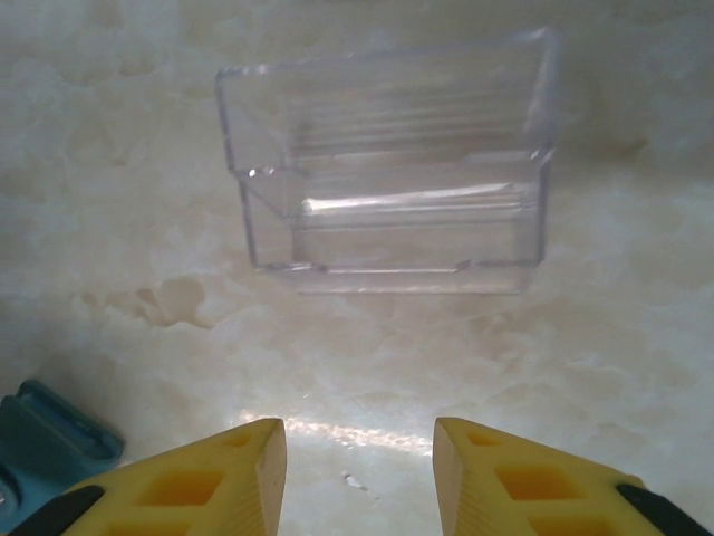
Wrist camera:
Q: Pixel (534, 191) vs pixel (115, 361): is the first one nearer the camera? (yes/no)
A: Yes.
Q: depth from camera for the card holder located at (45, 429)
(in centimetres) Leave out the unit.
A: 23.2
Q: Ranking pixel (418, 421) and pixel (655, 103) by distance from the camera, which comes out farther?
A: pixel (418, 421)
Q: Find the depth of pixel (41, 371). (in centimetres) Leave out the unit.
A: 25.3
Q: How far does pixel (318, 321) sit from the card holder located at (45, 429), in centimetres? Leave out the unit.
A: 16.2
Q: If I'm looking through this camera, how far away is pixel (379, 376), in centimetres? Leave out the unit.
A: 20.7
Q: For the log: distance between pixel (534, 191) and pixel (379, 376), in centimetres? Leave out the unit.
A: 10.7
